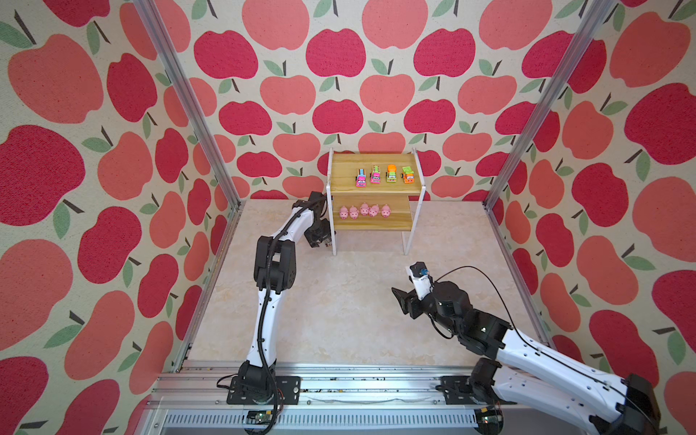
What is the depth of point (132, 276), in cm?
67.8
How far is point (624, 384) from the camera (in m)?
0.433
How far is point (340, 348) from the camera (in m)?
0.834
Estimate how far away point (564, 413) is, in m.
0.510
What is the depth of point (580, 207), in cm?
77.3
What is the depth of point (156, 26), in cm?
72.8
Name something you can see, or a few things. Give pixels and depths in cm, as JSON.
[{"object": "multicolour toy car", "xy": [407, 174], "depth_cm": 80.8}]
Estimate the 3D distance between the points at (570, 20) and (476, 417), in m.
1.128
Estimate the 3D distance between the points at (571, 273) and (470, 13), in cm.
81.7
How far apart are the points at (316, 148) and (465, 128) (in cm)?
57.7
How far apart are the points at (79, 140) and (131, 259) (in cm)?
28.9
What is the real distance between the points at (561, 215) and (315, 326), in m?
0.868
